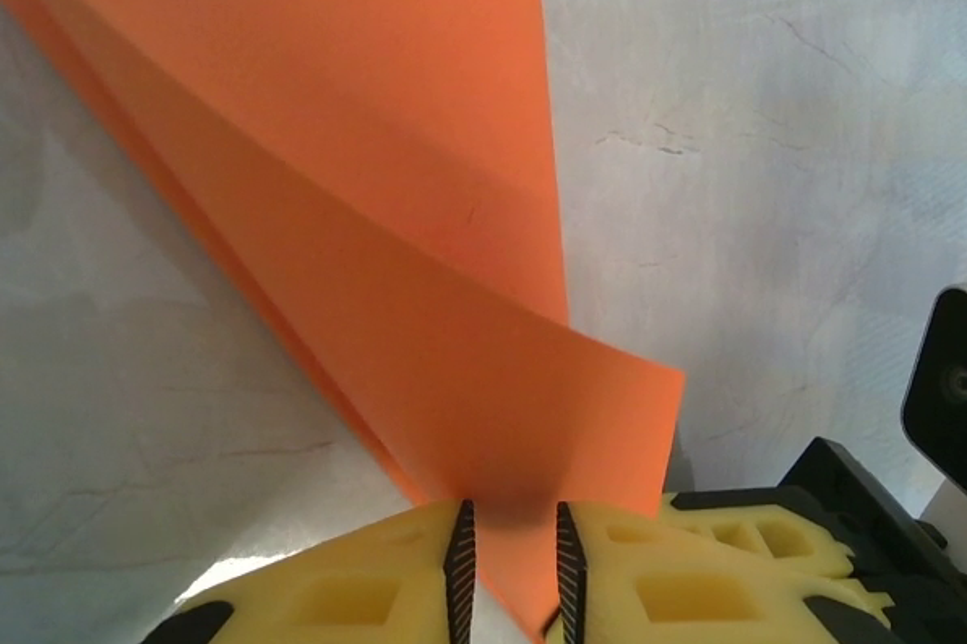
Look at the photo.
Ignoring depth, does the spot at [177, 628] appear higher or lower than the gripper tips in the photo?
lower
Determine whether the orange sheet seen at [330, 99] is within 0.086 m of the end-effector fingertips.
yes
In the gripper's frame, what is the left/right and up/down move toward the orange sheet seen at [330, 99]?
0.025 m left / 0.058 m up
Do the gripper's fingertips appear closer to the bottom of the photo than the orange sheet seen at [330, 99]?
yes
